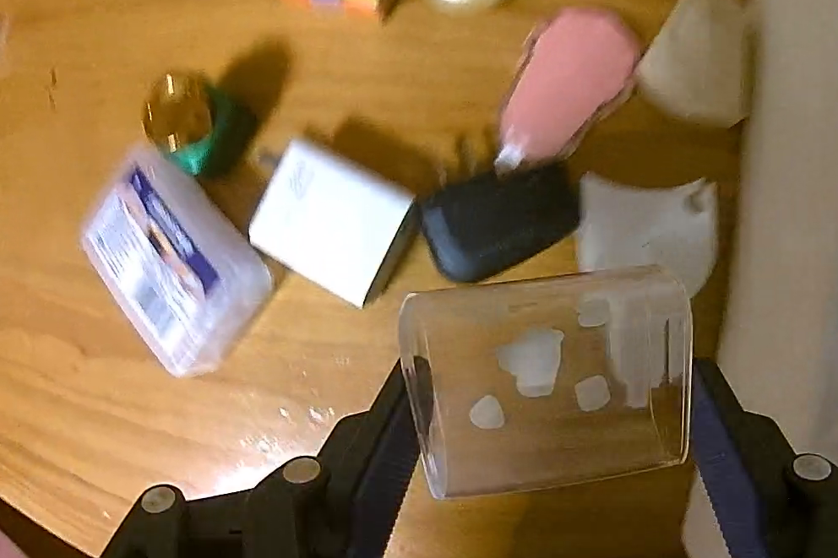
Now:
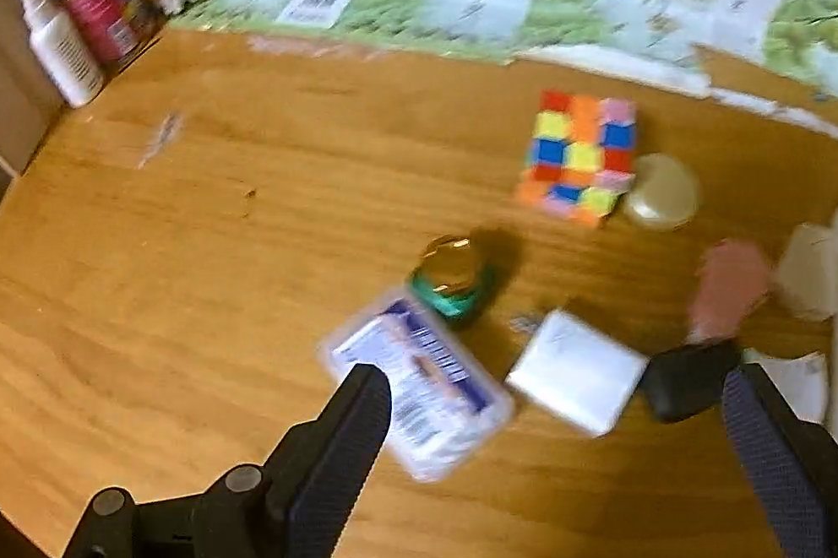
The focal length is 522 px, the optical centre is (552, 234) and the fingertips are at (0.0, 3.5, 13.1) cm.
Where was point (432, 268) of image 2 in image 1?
[157, 118]
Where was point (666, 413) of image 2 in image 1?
[459, 269]
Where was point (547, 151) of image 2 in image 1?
out of view
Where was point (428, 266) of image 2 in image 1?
[153, 117]
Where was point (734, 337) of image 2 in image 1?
[569, 157]
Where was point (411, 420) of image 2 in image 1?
[153, 306]
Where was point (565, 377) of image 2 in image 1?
[313, 232]
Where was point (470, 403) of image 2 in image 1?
[199, 283]
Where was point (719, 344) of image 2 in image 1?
[542, 168]
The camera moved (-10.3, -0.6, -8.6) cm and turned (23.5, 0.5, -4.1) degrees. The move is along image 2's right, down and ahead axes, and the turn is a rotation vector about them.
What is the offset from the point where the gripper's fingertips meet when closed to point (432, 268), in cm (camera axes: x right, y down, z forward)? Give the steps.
In image 1: (157, 118)
Lens distortion: too large to triangulate
Depth ~ 25.4 cm
Right of the camera = (x - centre x) * depth / focal length = (432 - 552) * 25.4 / 522 = -5.8 cm
Down from the camera = (y - centre y) * depth / focal length = (268 - 234) * 25.4 / 522 = 1.7 cm
Offset = (right, down, depth) - fingertips = (-5.8, 1.7, 25.4) - (0.0, 3.5, 13.1) = (-5.8, -1.8, 12.3) cm
Between the fingers? no
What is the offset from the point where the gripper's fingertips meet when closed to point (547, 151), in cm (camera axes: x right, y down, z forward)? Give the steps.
In image 1: out of view, so can't triangulate
Depth ~ 28.0 cm
Right of the camera = (x - centre x) * depth / focal length = (547 - 552) * 28.0 / 522 = -0.3 cm
Down from the camera = (y - centre y) * depth / focal length = (151 - 234) * 28.0 / 522 = -4.5 cm
Offset = (right, down, depth) - fingertips = (-0.3, -4.5, 28.0) - (0.0, 3.5, 13.1) = (-0.3, -8.0, 14.9) cm
Between the fingers? no
